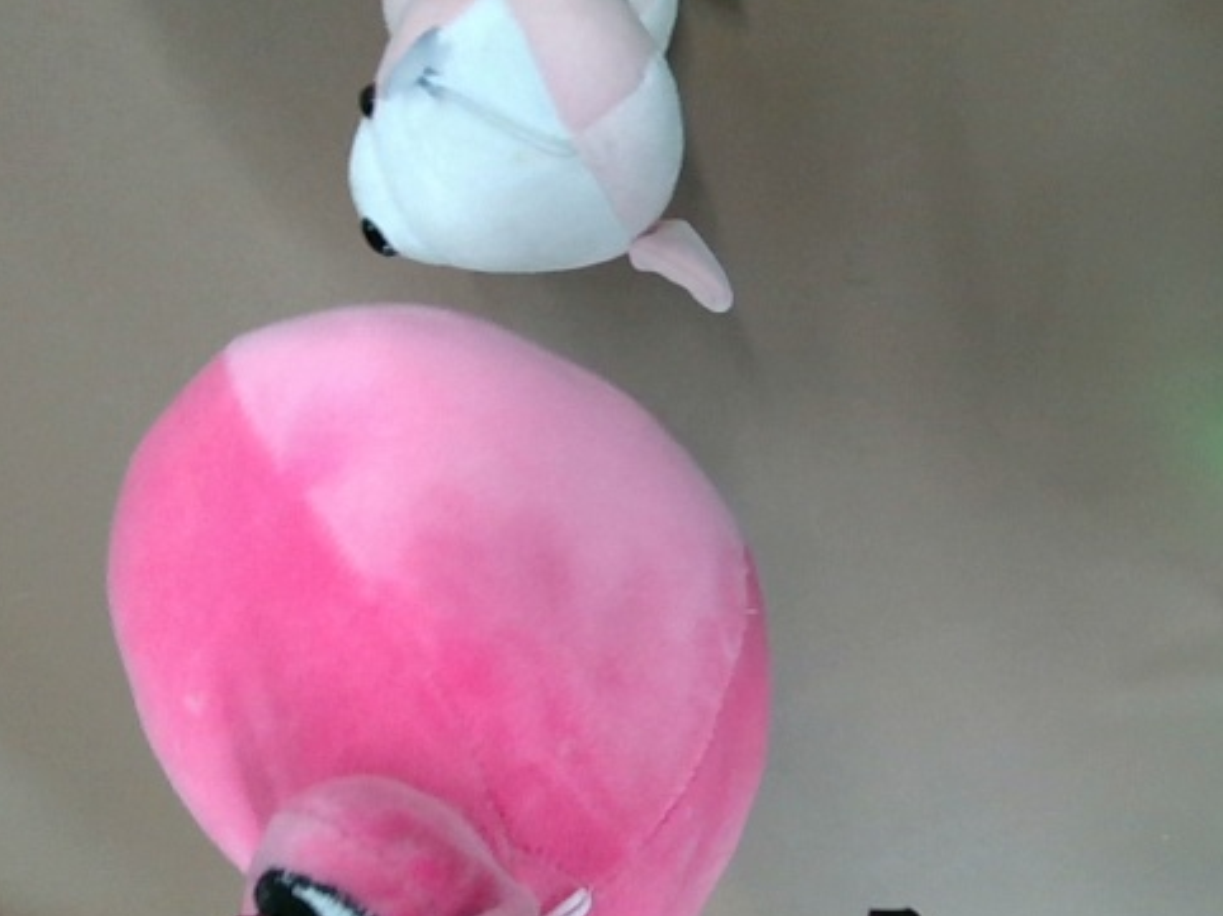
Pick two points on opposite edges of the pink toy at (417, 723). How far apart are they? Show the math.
True size ≈ 12.7 cm
Edge pixels: (112, 606), (734, 846)
Size in pixels = √((734 - 112)² + (846 - 606)²) = 667 px
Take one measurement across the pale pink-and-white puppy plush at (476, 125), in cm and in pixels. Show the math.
True size ≈ 10.3 cm
Edge pixels: (362, 122), (682, 133)
Size in pixels = √((682 - 362)² + (133 - 122)²) = 320 px
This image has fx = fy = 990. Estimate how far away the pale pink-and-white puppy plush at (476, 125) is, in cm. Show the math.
Distance from the camera = focal length × true size / size in pixels = 990 × 10.3 / 320 = 31.9 cm
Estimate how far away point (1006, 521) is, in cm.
64.5
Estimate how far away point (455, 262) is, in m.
0.328
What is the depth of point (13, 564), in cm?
50.3
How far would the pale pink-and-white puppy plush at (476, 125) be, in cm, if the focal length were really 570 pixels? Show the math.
Distance from the camera = focal length × true size / size in pixels = 570 × 10.3 / 320 = 18.3 cm
